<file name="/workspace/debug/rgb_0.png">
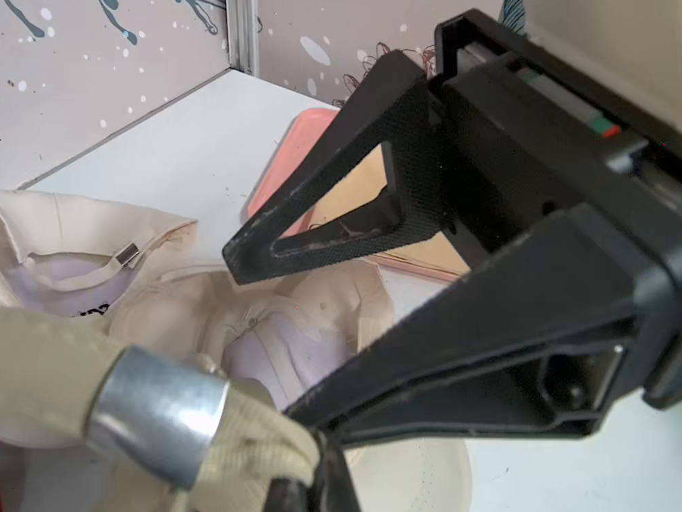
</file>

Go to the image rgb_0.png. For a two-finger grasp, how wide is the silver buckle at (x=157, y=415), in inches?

0.8 inches or so.

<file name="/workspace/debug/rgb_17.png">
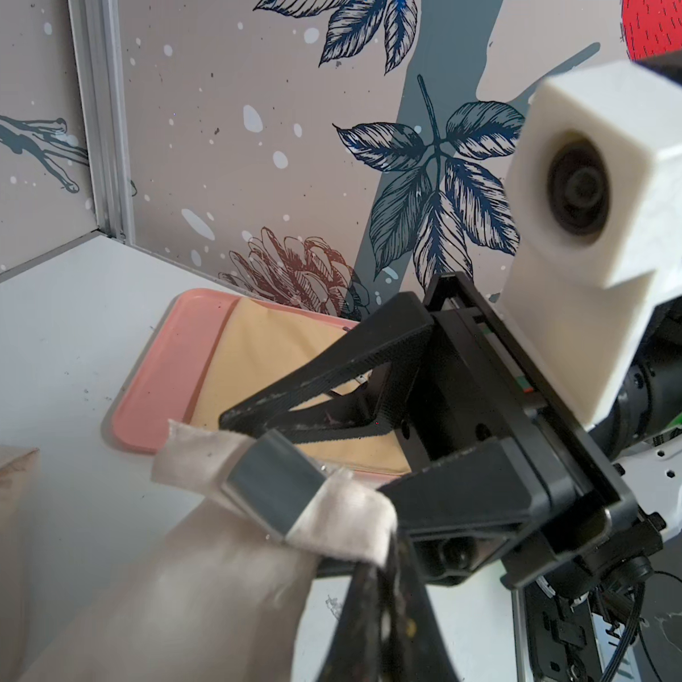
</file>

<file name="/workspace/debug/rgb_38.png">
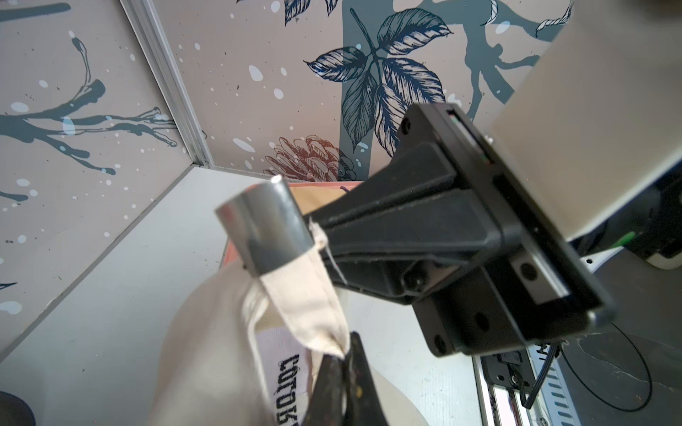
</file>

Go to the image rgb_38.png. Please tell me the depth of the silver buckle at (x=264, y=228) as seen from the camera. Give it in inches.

It's roughly 2.7 inches from the lens.

